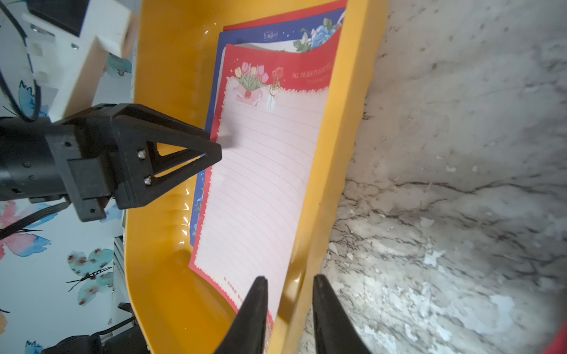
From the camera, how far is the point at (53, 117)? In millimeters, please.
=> Looks like 119 millimeters.
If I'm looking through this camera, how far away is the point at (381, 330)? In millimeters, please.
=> 136 millimeters from the camera.
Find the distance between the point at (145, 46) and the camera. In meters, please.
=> 0.207 meters or so.
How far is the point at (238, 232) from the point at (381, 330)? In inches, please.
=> It's about 5.5 inches.
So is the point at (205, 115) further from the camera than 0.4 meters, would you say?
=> No
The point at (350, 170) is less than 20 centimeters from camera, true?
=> Yes
